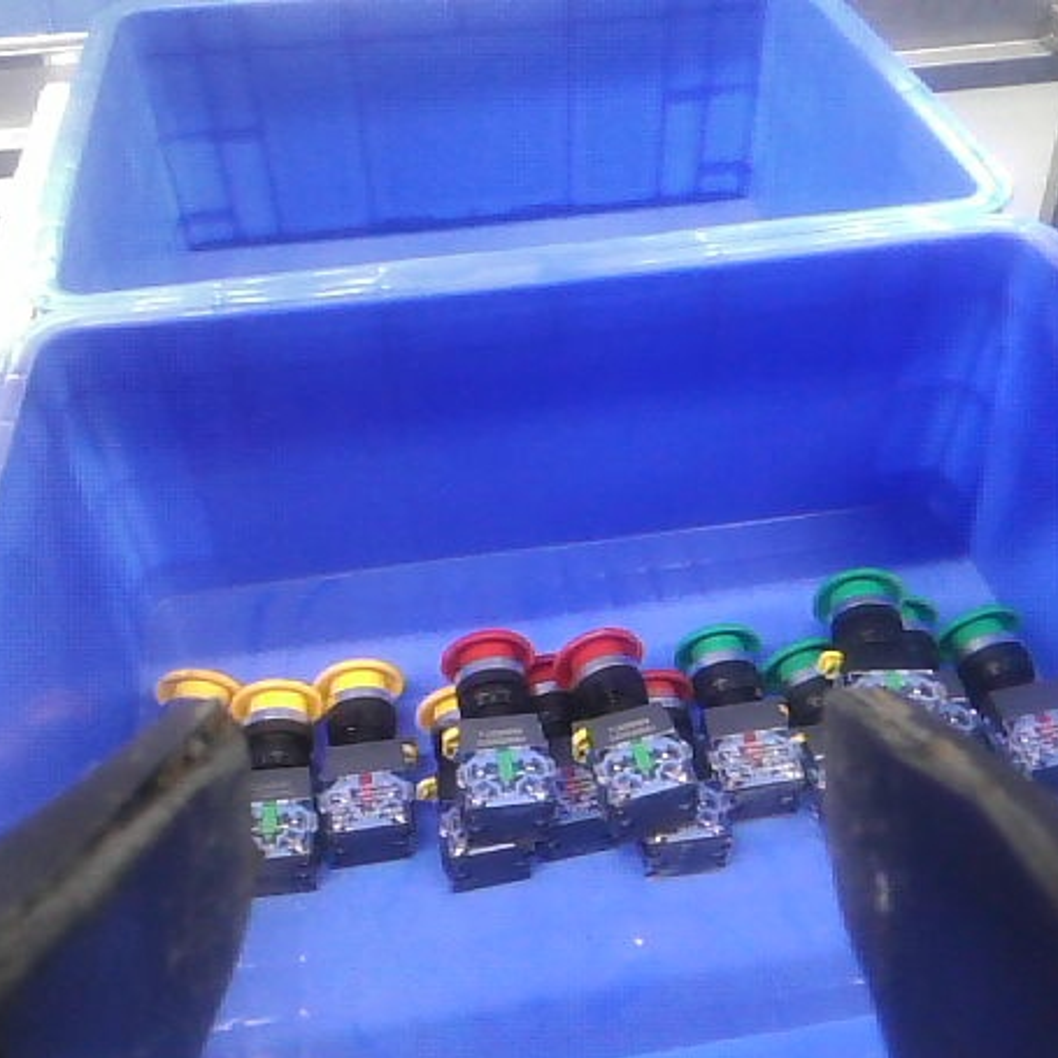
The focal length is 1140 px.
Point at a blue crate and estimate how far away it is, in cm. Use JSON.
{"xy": [268, 138], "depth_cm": 72.8}
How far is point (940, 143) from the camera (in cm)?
55.0
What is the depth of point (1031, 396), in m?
0.489
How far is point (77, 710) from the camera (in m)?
0.424
